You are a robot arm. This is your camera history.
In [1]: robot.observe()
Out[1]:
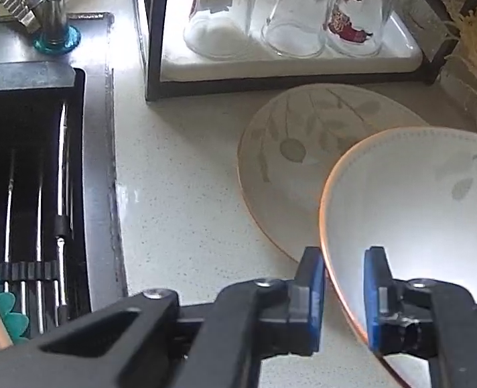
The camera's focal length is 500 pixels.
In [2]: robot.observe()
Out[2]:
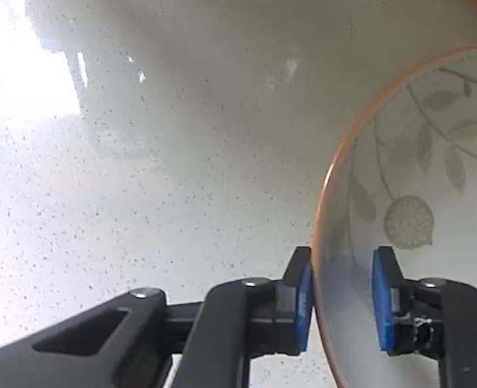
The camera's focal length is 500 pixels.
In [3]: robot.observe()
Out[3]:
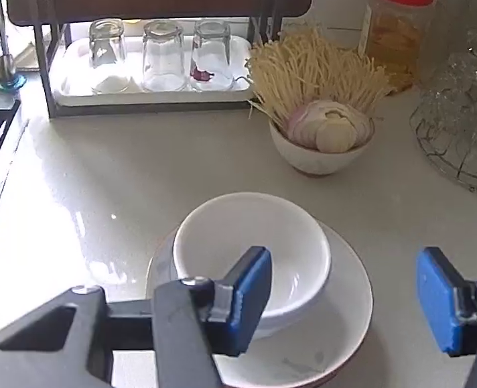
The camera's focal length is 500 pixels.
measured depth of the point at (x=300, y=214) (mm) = 417
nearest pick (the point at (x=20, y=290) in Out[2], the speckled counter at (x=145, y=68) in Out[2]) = point at (x=20, y=290) in Out[2]
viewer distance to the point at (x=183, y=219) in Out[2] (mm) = 229
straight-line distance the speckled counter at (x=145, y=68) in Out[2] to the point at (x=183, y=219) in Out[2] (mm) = 85
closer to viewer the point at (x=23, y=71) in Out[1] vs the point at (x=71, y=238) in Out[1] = point at (x=71, y=238) in Out[1]
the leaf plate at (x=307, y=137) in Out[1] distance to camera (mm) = 410
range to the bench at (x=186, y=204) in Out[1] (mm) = 368
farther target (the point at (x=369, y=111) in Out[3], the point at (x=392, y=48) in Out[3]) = point at (x=392, y=48) in Out[3]
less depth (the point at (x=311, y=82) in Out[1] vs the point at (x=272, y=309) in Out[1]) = point at (x=272, y=309) in Out[1]
